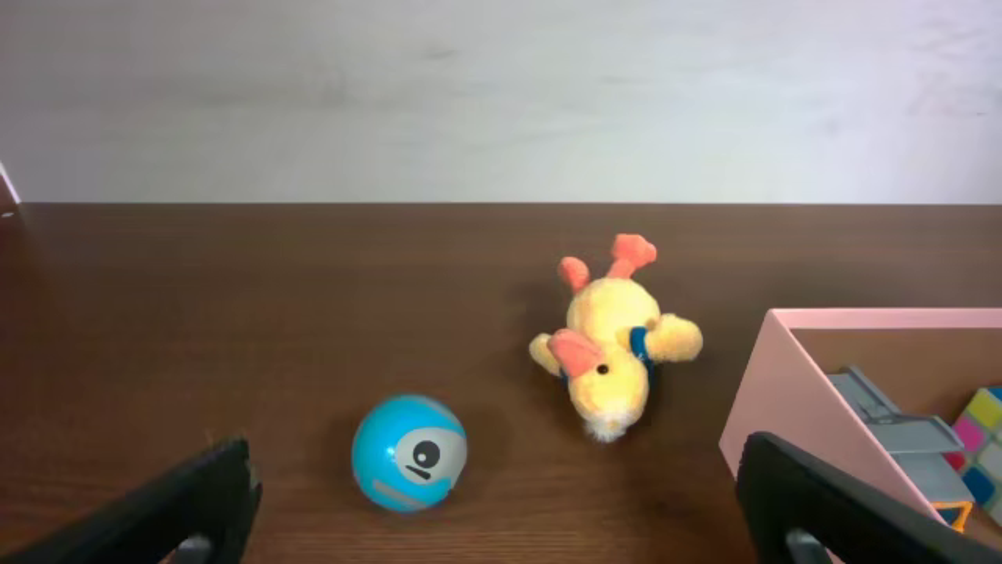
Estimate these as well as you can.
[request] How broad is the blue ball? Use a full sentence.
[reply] Edge to edge, the blue ball spans 55 mm.
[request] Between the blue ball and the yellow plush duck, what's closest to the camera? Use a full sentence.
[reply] Of the blue ball and the yellow plush duck, the lower depth value goes to the blue ball.
